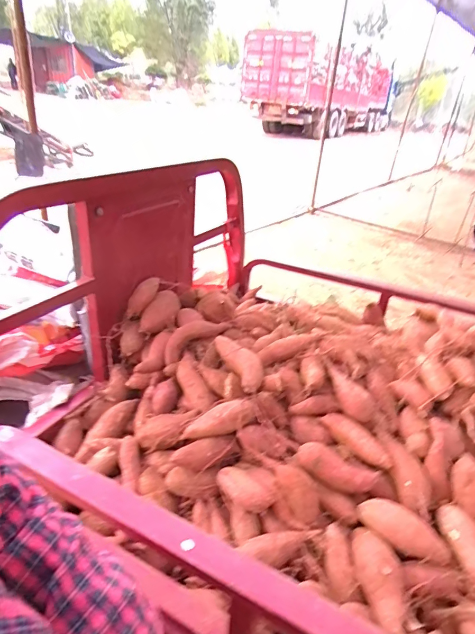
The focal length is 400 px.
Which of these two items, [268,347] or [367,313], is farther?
[367,313]

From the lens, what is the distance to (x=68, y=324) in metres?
0.989

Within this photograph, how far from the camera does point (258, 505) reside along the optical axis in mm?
607

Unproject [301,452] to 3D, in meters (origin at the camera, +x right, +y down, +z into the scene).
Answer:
(0.105, 0.222, 0.658)

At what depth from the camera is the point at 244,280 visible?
137.0 cm

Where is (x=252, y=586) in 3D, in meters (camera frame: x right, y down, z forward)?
(0.016, 0.288, 0.428)

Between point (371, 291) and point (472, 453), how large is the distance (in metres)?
0.662

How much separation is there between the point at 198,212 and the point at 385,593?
35.53 inches

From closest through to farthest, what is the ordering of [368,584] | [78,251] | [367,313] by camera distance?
1. [368,584]
2. [78,251]
3. [367,313]

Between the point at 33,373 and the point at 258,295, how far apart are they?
70.3 cm

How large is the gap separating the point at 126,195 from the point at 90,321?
27.6 centimetres

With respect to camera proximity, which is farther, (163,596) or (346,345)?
(346,345)

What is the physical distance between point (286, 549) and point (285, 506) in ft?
0.210

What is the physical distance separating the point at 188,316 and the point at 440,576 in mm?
623

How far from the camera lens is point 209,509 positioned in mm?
658

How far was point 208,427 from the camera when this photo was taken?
2.218 ft

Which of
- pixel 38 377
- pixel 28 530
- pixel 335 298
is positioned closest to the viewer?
pixel 28 530

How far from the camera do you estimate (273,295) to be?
132.8 centimetres

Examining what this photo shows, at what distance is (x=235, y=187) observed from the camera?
1.205 meters

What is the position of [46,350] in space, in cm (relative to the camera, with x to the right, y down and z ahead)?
(-41.8, 7.3, 87.7)

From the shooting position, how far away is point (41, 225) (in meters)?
1.321

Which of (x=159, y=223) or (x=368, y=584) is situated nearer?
(x=368, y=584)

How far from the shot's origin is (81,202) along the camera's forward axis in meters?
0.707
